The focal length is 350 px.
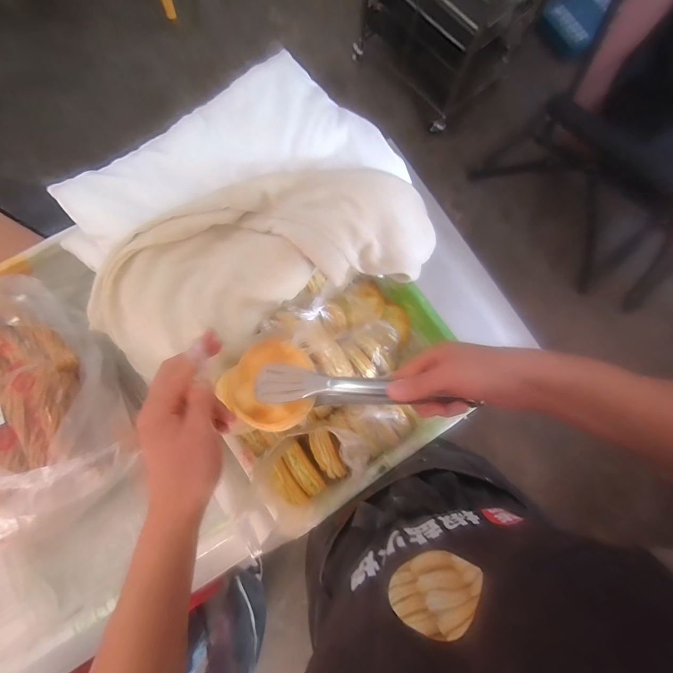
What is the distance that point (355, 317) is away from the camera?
0.645 metres

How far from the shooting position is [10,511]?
0.467 meters

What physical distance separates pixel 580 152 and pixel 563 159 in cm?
8.8

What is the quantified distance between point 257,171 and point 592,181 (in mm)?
1270

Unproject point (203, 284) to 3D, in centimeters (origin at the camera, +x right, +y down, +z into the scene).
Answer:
(-19.2, -7.6, 50.4)

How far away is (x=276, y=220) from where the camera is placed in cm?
53.0

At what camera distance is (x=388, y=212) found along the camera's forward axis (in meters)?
0.579

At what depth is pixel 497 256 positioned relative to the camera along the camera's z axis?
1.729 m

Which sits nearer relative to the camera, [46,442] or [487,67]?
[46,442]

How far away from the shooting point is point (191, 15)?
2.084 meters

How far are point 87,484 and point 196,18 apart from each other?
8.675 feet

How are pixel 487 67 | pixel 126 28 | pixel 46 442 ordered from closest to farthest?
pixel 46 442 → pixel 487 67 → pixel 126 28

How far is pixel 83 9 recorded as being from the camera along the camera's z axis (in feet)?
5.605

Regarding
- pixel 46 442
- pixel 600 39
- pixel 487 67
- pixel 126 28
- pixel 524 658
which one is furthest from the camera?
pixel 126 28

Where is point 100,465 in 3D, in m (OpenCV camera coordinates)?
(-0.339, 0.185, 0.503)

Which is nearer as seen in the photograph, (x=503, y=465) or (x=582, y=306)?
(x=503, y=465)

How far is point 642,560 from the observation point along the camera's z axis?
0.823 feet

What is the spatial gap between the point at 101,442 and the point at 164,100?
2.001 meters

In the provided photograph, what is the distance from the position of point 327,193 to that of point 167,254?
0.255m

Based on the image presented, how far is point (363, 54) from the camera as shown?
1.810 m

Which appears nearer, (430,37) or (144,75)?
(430,37)

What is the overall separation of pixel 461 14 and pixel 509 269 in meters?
1.045

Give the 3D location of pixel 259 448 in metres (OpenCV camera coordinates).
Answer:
(-0.134, 0.194, 0.608)
